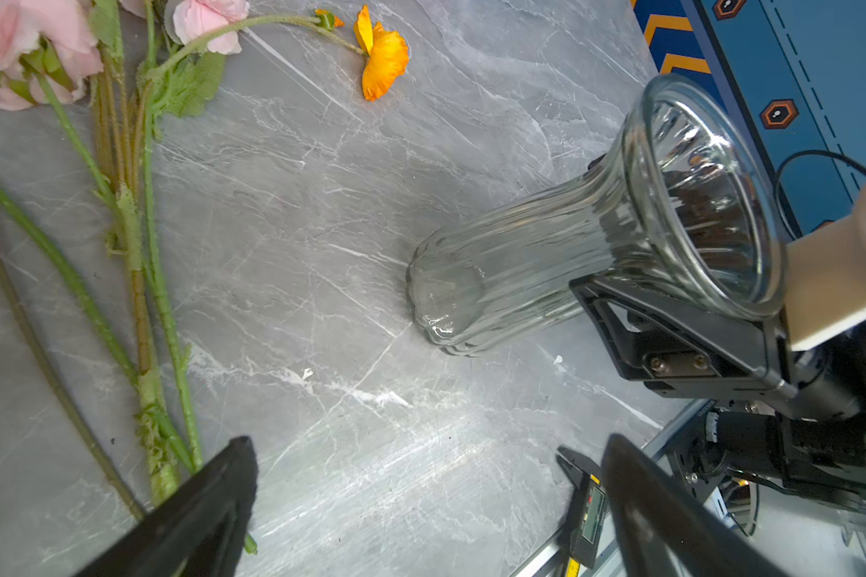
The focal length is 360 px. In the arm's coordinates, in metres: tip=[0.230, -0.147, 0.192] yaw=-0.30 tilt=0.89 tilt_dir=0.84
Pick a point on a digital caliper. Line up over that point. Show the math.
Digital caliper: at (587, 514)
Where the gripper would land: (305, 410)
Error right in the image ≈ 0.254 m
Error up in the image ≈ -0.091 m
Image right, in the arm's axes = (cos(yaw), sin(yaw)) = (cos(-0.30), sin(-0.30)) = (0.955, -0.296)
Image up, in the arm's axes = (-sin(yaw), cos(yaw)) = (0.296, 0.955)
Move = error right × image right + error up × image up = 0.254 × (0.955, -0.296) + (-0.091) × (0.296, 0.955) = (0.216, -0.162) m
New position = tip + move = (0.230, -0.147) + (0.216, -0.162) = (0.446, -0.309) m
Distance to move = √(0.216² + (-0.162)²) = 0.270 m
Lined up to begin with (within 0.02 m)? 0.270 ≥ 0.02, so no
